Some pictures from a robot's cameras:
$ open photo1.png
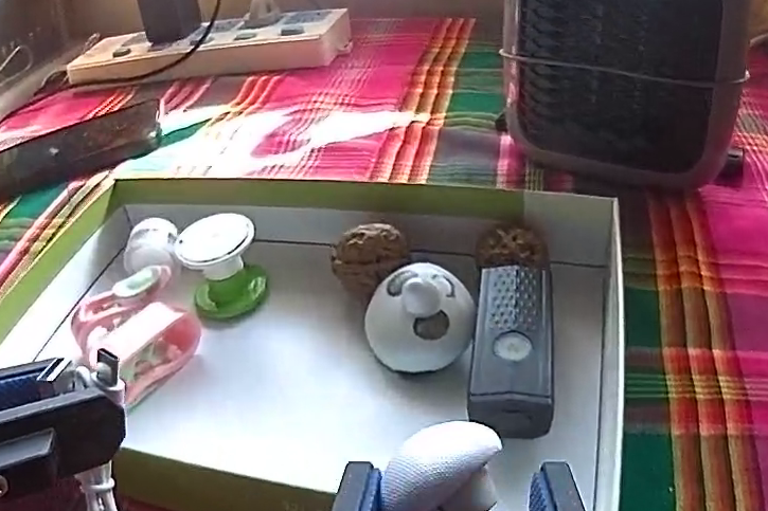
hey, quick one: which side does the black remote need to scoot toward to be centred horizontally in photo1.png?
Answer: left
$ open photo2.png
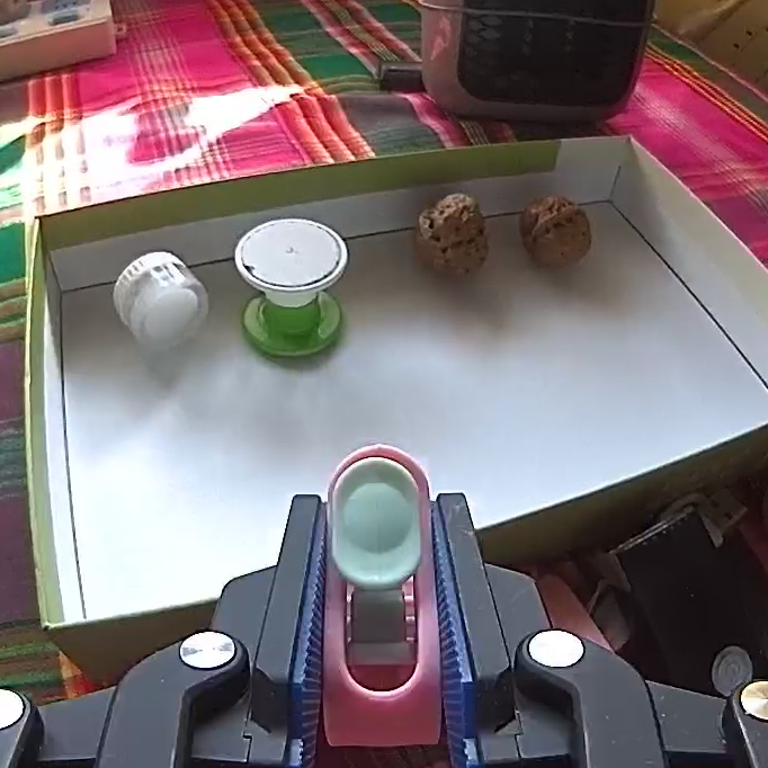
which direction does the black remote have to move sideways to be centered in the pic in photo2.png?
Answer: left
